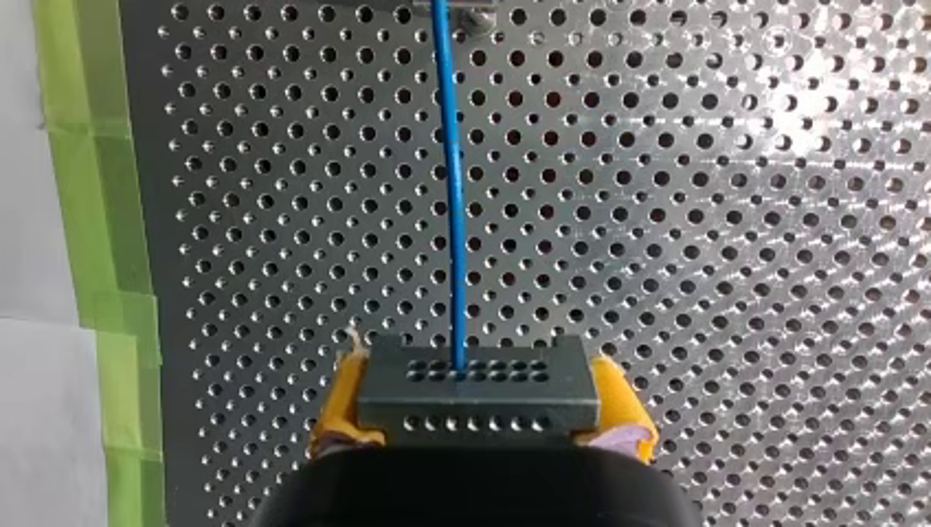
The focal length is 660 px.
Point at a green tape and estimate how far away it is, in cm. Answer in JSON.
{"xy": [80, 38], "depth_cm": 36.1}
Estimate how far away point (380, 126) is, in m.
0.361
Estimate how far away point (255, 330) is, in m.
0.401
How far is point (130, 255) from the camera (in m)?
0.394
